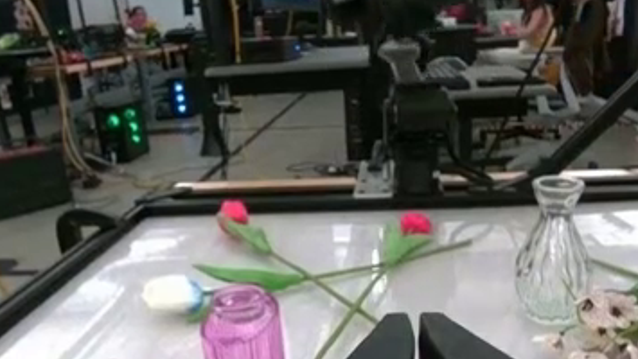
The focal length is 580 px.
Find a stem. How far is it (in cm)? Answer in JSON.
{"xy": [380, 277], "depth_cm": 56.8}
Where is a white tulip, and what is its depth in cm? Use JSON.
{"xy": [171, 293], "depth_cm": 50.1}
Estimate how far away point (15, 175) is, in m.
3.776
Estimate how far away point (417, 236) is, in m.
0.656
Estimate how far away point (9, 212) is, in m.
3.810
